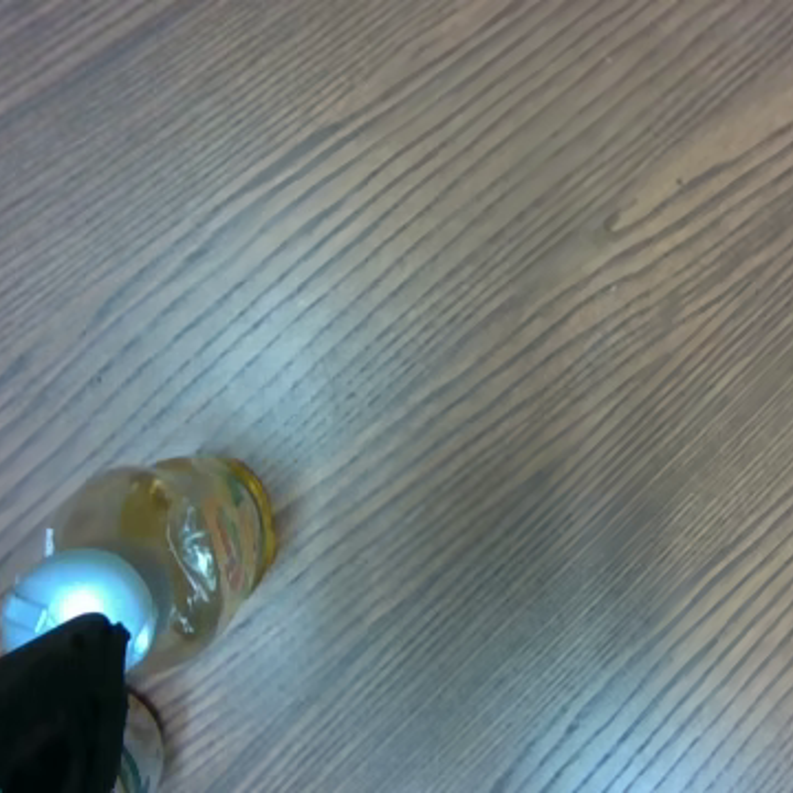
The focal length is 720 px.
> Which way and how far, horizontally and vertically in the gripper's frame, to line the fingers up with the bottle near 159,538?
Left by 0.091 m, down by 0.042 m.
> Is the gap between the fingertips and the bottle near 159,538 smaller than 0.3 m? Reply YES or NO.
YES.
